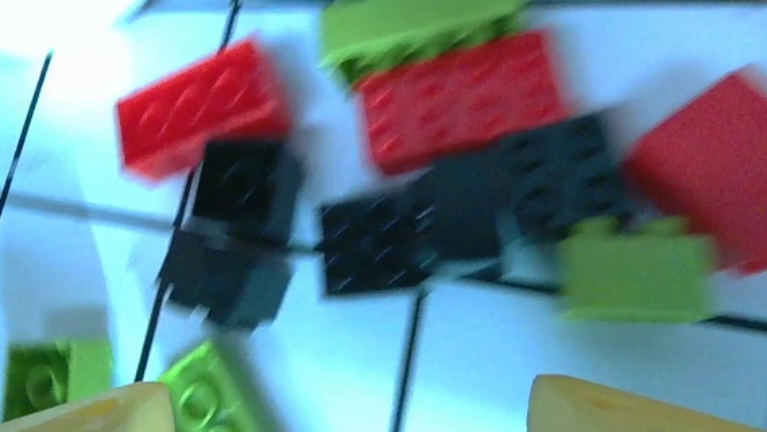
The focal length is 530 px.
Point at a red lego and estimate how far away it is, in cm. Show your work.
Pixel: (448, 104)
Opposite edges: (367, 129), (558, 75)
Size in pixels = √((558 − 367)² + (129 − 75)²) = 198 px
Real size ≈ 6.0 cm
Distance = focal length × real size / size in pixels = 530 × 6.0 / 198 = 16.1 cm
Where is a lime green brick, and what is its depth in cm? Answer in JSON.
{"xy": [646, 276], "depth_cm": 12.9}
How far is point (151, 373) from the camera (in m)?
0.201
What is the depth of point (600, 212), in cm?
14.5
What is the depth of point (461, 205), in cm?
14.6
